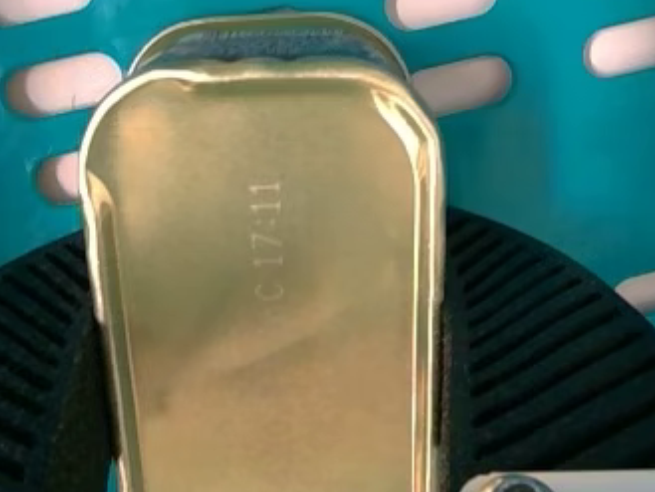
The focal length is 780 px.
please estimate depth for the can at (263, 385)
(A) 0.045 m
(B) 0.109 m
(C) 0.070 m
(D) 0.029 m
B
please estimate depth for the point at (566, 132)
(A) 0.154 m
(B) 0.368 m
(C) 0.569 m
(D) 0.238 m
A
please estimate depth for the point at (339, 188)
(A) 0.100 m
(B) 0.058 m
A
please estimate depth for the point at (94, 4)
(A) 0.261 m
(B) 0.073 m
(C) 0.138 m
C
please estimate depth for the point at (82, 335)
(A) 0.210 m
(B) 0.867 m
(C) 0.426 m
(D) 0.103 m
D
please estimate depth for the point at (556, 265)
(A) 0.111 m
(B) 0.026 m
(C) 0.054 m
A
